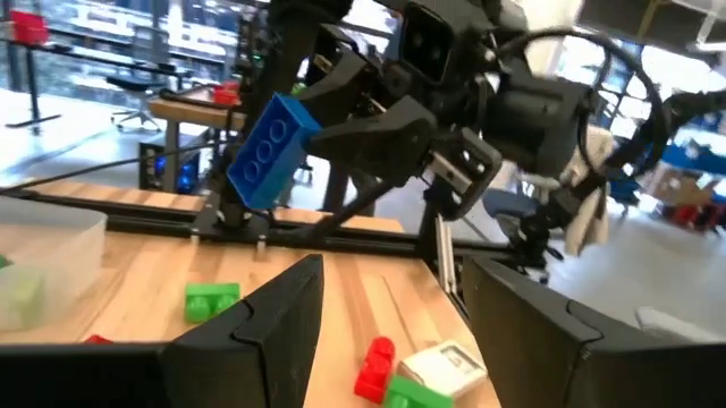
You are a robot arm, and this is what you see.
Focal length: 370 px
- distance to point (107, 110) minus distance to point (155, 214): 338.8 centimetres
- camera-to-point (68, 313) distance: 41.1 centimetres
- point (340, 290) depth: 56.1 centimetres
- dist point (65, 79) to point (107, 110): 48.1 centimetres
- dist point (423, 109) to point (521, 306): 17.7 centimetres
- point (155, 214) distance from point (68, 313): 25.1 centimetres
